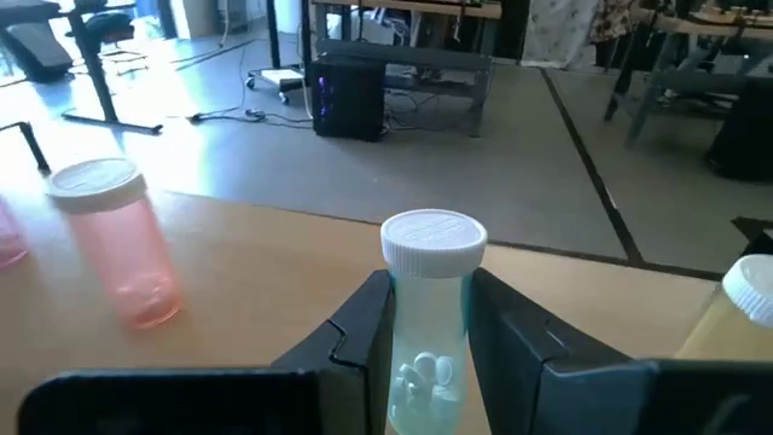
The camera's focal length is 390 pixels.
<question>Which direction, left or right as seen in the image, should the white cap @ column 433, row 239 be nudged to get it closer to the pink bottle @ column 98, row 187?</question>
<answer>left</answer>
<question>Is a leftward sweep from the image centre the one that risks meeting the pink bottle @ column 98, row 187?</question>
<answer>yes</answer>
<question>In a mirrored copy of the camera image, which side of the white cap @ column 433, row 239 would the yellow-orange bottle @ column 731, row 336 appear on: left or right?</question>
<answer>left</answer>
